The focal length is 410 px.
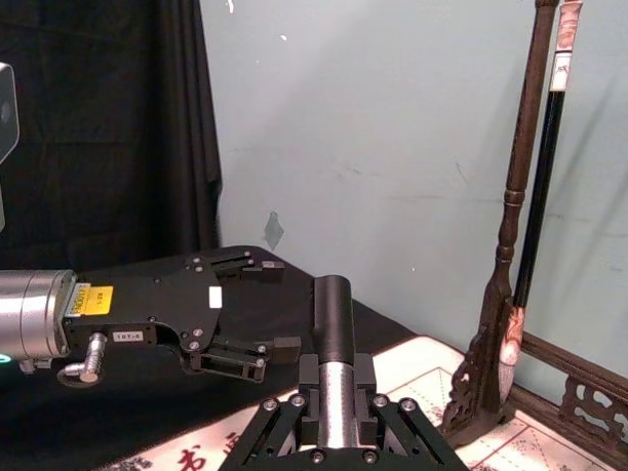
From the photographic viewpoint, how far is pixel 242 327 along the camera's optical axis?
519mm

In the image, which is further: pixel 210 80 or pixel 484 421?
pixel 210 80

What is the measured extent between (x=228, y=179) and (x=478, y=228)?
0.621 meters

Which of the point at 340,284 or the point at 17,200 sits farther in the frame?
the point at 17,200

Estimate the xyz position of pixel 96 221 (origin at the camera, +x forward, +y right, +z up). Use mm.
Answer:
(832, -448, 29)

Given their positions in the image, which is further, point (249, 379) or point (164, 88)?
point (164, 88)

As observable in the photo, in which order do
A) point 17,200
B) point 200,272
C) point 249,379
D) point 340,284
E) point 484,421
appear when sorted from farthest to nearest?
point 17,200 → point 484,421 → point 200,272 → point 249,379 → point 340,284

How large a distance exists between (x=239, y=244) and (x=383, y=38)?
0.570 m

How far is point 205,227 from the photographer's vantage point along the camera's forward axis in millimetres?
934

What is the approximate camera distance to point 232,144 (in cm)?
86.4

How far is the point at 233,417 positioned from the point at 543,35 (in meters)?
0.375

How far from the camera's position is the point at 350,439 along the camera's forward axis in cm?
14.0

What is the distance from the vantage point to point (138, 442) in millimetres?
327

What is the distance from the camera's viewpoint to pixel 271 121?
72.1 centimetres

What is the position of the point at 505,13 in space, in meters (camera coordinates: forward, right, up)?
(0.372, 0.178, 0.206)

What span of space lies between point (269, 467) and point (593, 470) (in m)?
0.321

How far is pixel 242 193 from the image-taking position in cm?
86.5

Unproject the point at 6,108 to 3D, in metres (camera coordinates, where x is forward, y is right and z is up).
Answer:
(0.195, -0.149, 0.062)

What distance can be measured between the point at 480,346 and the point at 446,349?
6.61 inches

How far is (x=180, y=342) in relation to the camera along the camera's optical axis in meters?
0.253

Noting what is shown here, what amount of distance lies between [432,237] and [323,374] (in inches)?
13.81

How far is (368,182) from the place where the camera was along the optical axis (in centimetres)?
54.8

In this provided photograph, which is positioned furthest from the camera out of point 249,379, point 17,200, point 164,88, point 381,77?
point 164,88
